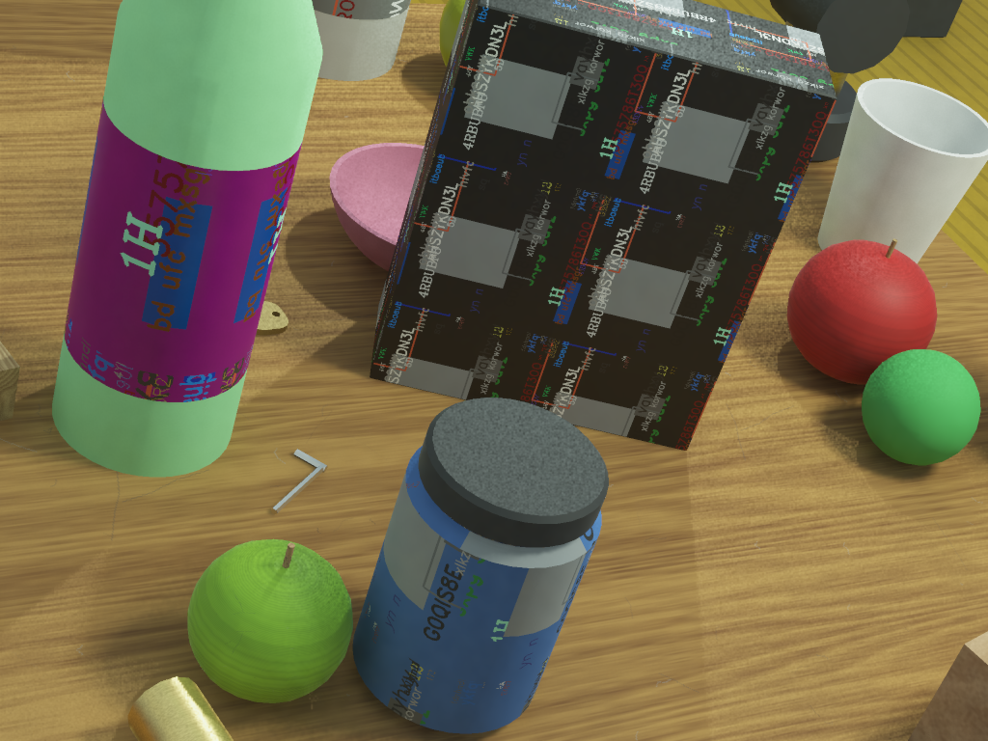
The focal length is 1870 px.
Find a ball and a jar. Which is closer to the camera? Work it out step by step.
Ball: pixel (920, 407), depth ≈ 88.5 cm
Jar: pixel (480, 564), depth ≈ 64.2 cm
Depths: 64.2 < 88.5
Answer: jar
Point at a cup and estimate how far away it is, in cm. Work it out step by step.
Position in the image: (900, 170)
Endpoints: (840, 158), (964, 192)
Apparent size = √((964 − 840)² + (192 − 158)²) = 129 px
Real size ≈ 7.0 cm
Depth = focal length × real size ÷ apparent size = 1870 × 7.0 ÷ 129 = 101.5 cm
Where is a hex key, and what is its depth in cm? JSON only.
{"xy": [304, 482], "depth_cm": 78.5}
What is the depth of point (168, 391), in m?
0.740
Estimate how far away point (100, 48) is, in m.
1.034
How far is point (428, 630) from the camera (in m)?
0.665
